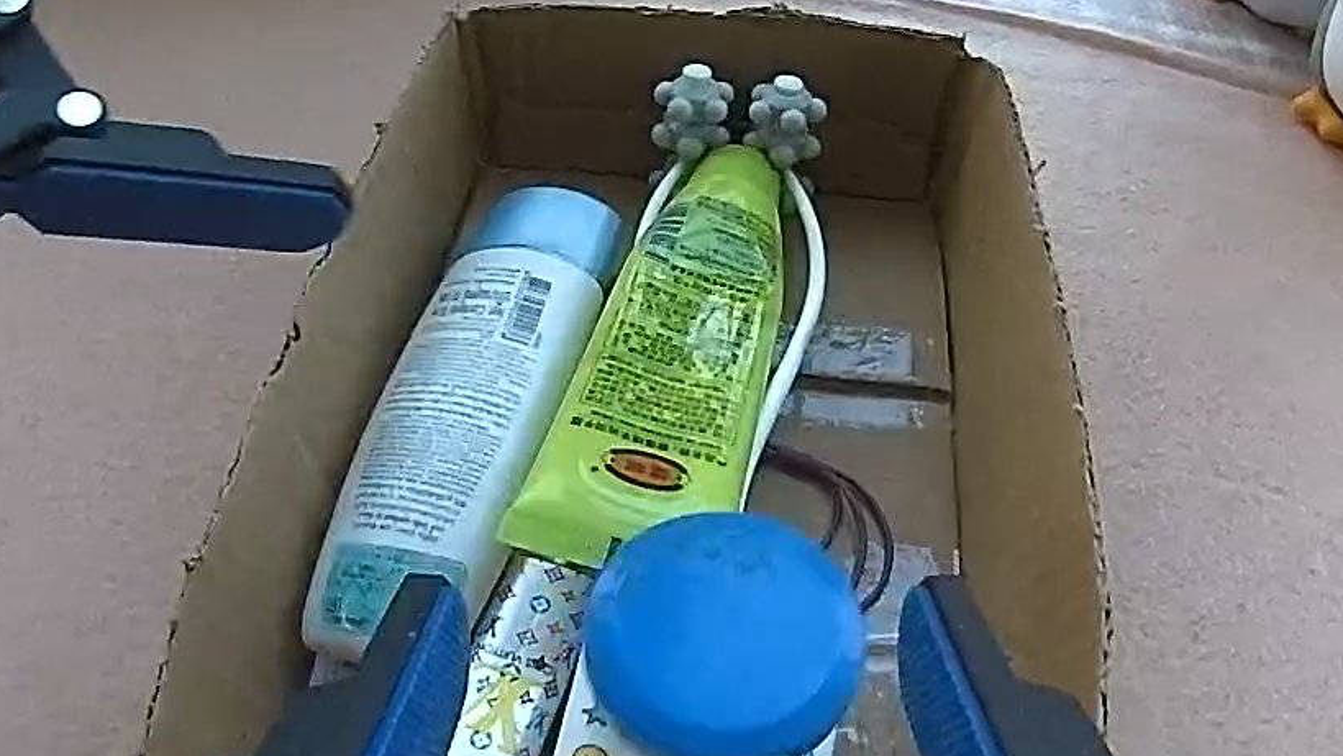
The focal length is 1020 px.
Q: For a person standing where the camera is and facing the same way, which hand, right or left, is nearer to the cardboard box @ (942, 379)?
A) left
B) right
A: B
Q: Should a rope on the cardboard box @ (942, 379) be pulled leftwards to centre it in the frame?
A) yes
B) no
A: A
